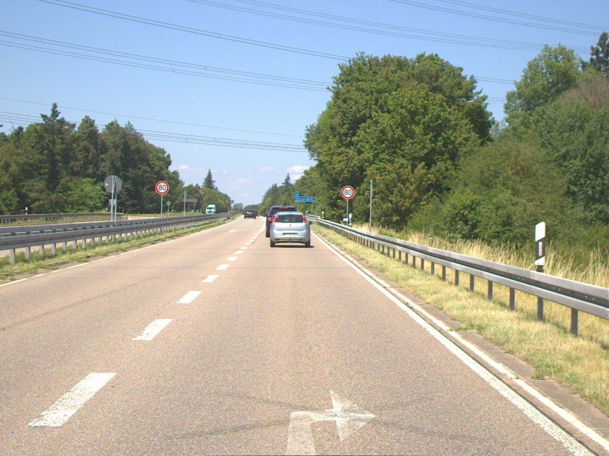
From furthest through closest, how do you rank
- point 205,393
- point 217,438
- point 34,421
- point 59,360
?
point 59,360
point 205,393
point 34,421
point 217,438

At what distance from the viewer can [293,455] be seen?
8.25 m

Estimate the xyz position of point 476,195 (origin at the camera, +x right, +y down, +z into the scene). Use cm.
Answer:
(635, -120, 4809)

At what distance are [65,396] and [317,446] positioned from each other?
116 inches

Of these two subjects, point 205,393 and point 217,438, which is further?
point 205,393

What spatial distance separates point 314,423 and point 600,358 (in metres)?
4.63

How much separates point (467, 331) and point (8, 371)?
6423 millimetres

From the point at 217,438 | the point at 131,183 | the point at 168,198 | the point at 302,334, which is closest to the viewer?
the point at 217,438

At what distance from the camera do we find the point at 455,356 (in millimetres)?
13938

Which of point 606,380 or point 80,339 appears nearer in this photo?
point 606,380

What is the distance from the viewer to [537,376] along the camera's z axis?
12188 millimetres

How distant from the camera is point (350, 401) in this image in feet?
34.5

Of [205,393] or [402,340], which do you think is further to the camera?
[402,340]

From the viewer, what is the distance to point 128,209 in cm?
5329

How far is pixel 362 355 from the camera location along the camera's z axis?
544 inches

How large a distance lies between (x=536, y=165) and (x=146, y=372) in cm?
3944

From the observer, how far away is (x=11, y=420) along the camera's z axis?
31.0 ft

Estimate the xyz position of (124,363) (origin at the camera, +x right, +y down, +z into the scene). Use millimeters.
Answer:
(-1815, 1358, 13175)

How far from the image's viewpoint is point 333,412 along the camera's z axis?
9.96 metres

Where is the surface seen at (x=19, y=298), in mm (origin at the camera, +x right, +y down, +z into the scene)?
(-4752, 1175, 21766)

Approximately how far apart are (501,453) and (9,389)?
458 cm

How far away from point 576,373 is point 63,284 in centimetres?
1581

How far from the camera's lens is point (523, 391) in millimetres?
11174
